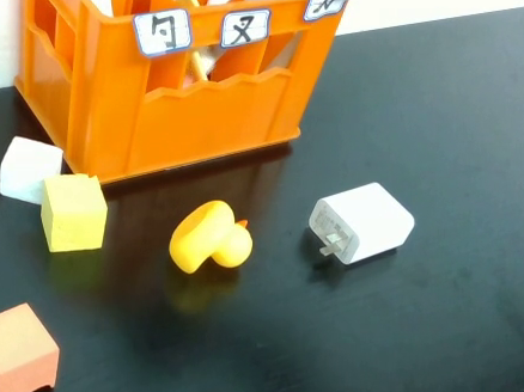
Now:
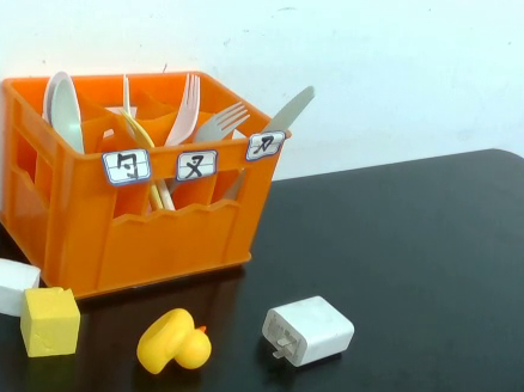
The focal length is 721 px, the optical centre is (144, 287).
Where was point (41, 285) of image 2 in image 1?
[63, 169]
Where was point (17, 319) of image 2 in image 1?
[37, 207]
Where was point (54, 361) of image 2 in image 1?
[78, 255]
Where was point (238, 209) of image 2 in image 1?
[290, 79]
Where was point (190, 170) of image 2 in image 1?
[237, 34]
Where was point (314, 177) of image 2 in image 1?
[374, 32]
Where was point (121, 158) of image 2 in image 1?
[156, 22]
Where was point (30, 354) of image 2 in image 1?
[52, 249]
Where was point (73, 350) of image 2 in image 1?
[99, 245]
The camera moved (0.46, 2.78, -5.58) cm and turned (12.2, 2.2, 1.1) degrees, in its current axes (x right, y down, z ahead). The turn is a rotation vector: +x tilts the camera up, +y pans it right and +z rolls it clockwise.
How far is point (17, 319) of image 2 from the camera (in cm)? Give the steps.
In image 1: (37, 207)
Lens distortion: small
Without the rotation = (37, 207) rotated by (-12.2, -2.2, -1.1) degrees = (8, 363)
Shift in y = 363 - 319 = 44 px
Pixels from centre = 363 - 287 = 76 px
Depth = (focal length · move down - pixels from centre · move ahead) / shift = (721 · 2.78 - 76 · (-5.58)) / 44 = (2004.38 - (-424.08)) / 44 = 2428.46 / 44 = 55.2 cm
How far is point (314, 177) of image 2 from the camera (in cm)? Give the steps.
In image 1: (374, 32)
Lens distortion: small
Without the rotation = (374, 32) rotated by (-12.2, -2.2, -1.1) degrees = (330, 193)
Shift in x = 330 - 314 = 16 px
Pixels from centre = 330 - 144 = 186 px
Depth = (focal length · move right - pixels from centre · move ahead) / shift = (721 · 0.46 - 186 · (-5.58)) / 16 = (331.66 - (-1037.88)) / 16 = 1369.54 / 16 = 85.6 cm
